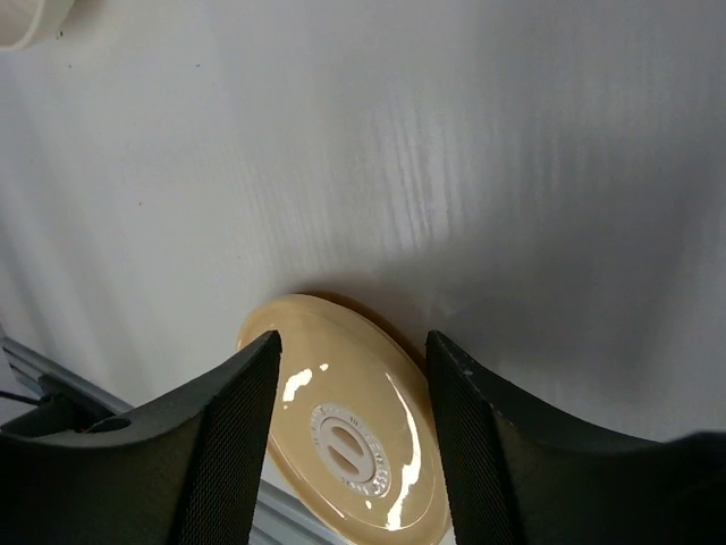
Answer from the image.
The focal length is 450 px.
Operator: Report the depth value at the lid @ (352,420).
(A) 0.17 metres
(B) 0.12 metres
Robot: A
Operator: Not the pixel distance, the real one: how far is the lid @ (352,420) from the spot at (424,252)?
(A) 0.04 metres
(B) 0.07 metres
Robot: B
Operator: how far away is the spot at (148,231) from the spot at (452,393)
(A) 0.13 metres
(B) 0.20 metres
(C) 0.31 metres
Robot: B
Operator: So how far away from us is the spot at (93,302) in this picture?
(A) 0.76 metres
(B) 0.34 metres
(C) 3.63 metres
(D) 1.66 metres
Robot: B
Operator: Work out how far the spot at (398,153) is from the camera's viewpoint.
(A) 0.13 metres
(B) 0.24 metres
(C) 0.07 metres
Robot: A
